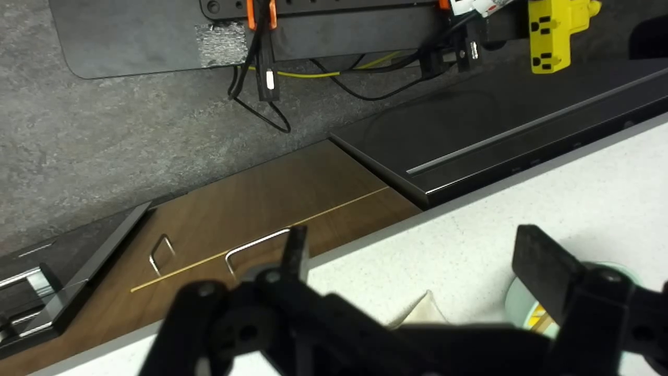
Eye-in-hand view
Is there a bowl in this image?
yes

